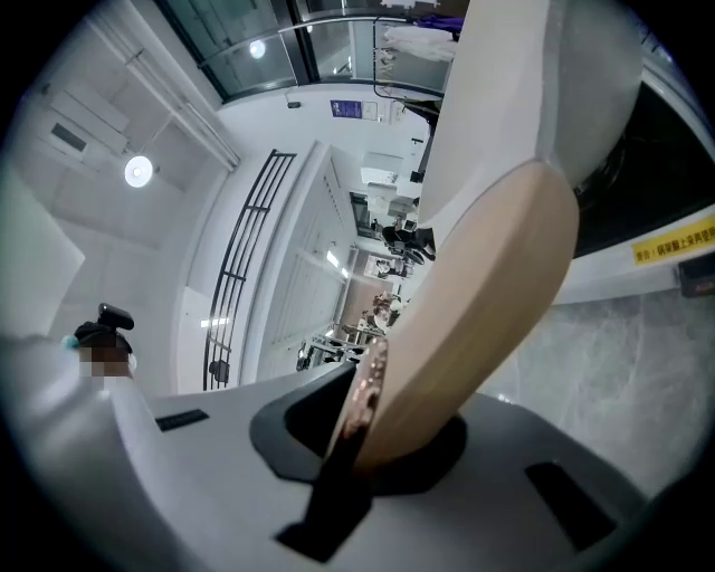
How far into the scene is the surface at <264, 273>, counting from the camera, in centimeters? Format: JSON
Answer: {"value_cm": 241.7}
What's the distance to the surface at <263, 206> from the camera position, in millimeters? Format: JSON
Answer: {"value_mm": 2646}
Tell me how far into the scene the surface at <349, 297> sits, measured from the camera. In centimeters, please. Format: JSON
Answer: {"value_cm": 489.1}
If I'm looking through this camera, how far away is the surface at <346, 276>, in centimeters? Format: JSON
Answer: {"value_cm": 492.7}
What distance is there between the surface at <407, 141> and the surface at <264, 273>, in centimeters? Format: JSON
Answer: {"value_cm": 300.2}
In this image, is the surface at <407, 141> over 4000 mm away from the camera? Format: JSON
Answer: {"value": false}
